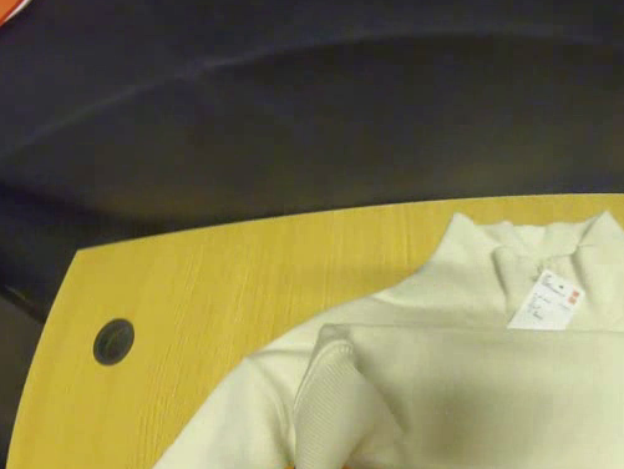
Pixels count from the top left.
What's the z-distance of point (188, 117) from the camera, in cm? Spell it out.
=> Thirty-four centimetres
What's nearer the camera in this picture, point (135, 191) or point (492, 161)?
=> Point (492, 161)
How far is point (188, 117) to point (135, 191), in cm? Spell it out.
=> Thirteen centimetres
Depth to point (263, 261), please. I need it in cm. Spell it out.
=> Thirty-nine centimetres
